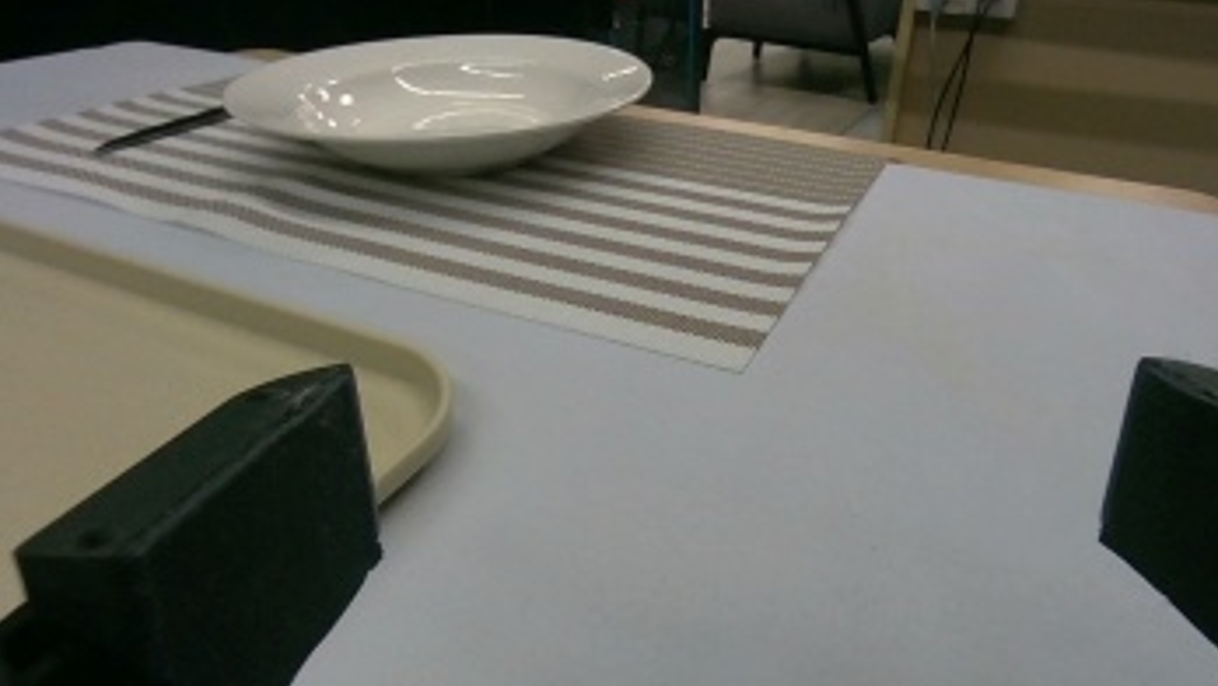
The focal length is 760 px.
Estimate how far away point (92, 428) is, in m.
0.208
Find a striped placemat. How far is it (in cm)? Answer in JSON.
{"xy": [642, 239], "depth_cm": 32.1}
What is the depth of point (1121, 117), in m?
1.332
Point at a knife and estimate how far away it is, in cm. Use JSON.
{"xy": [138, 134], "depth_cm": 41.4}
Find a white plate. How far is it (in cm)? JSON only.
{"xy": [446, 103], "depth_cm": 45.0}
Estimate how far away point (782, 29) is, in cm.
239.3
